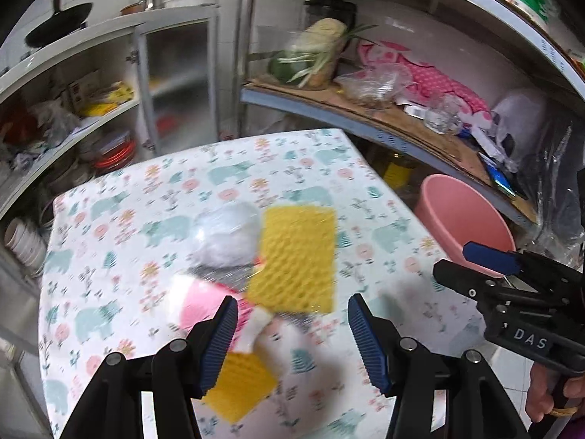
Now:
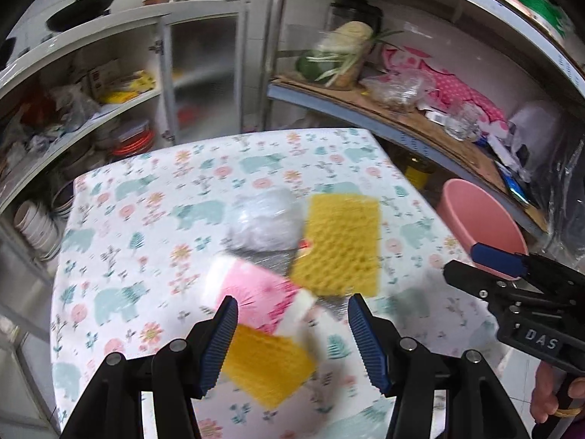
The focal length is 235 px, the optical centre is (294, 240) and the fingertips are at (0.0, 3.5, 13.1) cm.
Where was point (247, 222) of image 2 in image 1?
[204, 240]
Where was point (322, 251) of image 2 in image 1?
[275, 267]
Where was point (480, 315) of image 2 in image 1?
[461, 319]
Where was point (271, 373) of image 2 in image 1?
[234, 387]
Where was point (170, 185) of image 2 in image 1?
[141, 201]
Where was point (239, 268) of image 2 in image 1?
[197, 286]
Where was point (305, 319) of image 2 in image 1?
[266, 334]
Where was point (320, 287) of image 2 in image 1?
[274, 304]
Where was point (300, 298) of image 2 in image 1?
[256, 315]
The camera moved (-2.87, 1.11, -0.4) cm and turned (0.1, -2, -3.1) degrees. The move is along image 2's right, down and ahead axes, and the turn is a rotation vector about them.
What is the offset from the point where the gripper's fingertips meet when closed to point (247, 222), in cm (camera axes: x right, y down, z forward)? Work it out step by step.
Same point in image 1: (204, 240)
Lens distortion: too large to triangulate
Depth by eye ≈ 18.6 cm
Right of the camera = (x - centre x) · depth / focal length = (247 - 294) · 18.6 / 235 = -3.7 cm
Down from the camera = (y - centre y) · depth / focal length = (222 - 240) · 18.6 / 235 = -1.4 cm
From the fingertips = (right, down, depth) - fingertips = (-3.7, -1.4, 18.6) - (0.0, 3.5, 13.1) = (-3.7, -4.9, 5.5) cm
If I closed now, would that point be between the fingertips? no
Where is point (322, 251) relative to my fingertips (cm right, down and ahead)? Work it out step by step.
Same point in image 1: (275, 267)
Lens distortion: small
Corrected for the turn = (275, 267) rotated by (-0.1, 2, 3.1) degrees = (282, 267)
Disparity in x = 282 - 322 = -40 px
Pixels from centre = 282 - 294 = -12 px
Depth = (focal length · move right - pixels from centre · move ahead) / disparity = (235 · (-2.87) - (-12) · (-0.4)) / (-40) = (-674.45 - 4.8) / (-40) = -679.25 / (-40) = 17.0 cm
Right of the camera = (x - centre x) · depth / focal length = (322 - 294) · 17.0 / 235 = 2.0 cm
Down from the camera = (y - centre y) · depth / focal length = (251 - 240) · 17.0 / 235 = 0.8 cm
From the fingertips = (right, down, depth) - fingertips = (2.0, 0.8, 17.0) - (0.0, 3.5, 13.1) = (2.0, -2.7, 3.9) cm
If I closed now, would that point be between the fingertips? no
